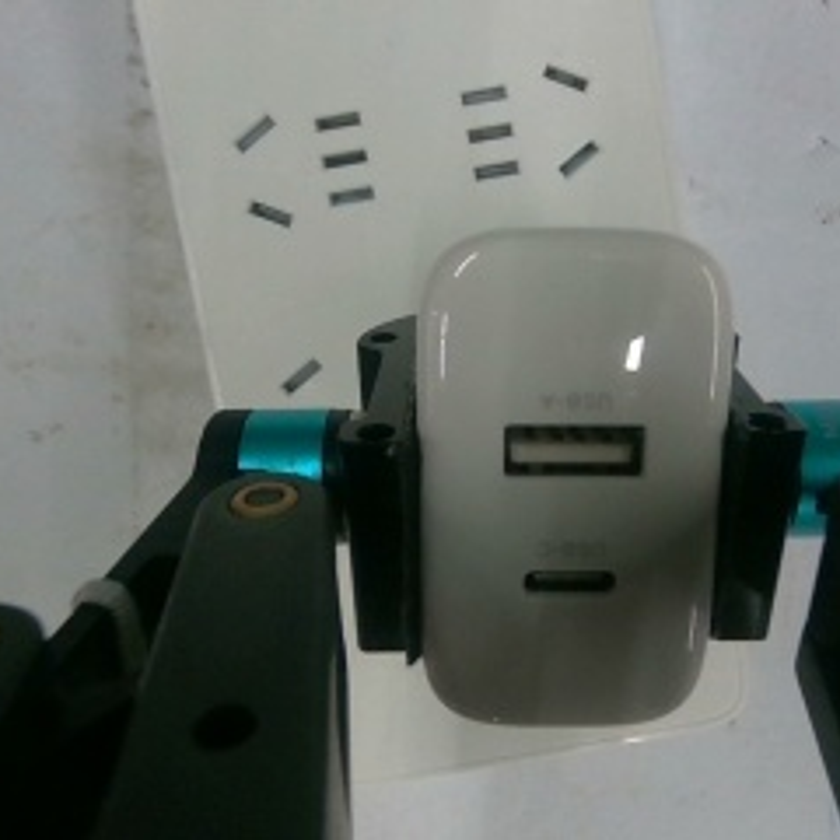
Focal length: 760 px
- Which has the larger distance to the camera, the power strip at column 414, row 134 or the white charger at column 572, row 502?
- Probably the power strip.
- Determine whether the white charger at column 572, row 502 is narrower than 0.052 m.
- yes
